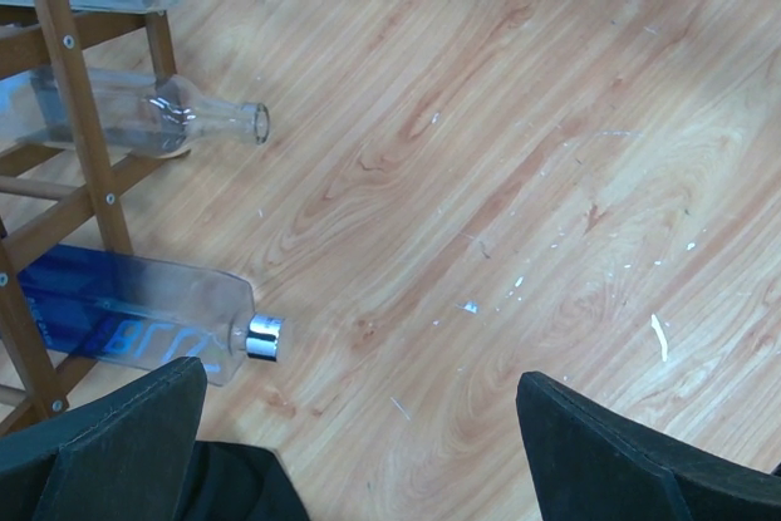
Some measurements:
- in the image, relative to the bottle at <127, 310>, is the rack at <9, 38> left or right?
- Left.
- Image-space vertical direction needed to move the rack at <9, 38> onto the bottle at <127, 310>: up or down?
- Down.
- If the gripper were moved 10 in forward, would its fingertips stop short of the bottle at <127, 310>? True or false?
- False.
